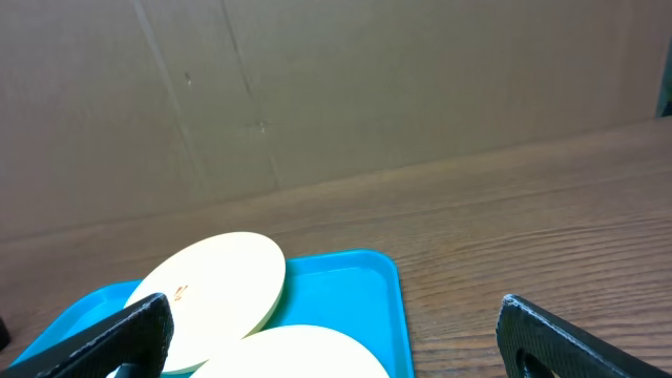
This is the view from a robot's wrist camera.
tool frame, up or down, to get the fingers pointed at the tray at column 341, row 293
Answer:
Down
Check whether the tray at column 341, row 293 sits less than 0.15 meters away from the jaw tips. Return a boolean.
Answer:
False
